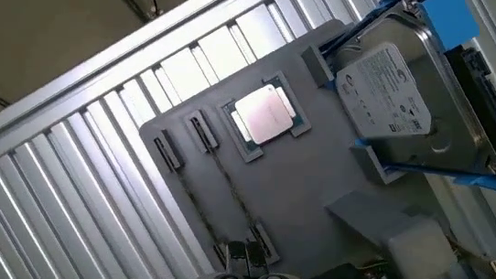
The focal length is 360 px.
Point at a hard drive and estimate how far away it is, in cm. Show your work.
Position in the image: (405, 102)
Edge pixels: (365, 29), (444, 170)
Apparent span = √((444 − 365)² + (170 − 29)²) = 162 px
Real span ≈ 9.6 cm
Distance = focal length × real span ÷ apparent span = 360 × 9.6 ÷ 162 = 21.3 cm
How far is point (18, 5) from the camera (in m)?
1.136
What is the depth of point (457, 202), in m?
0.325
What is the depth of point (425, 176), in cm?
32.5
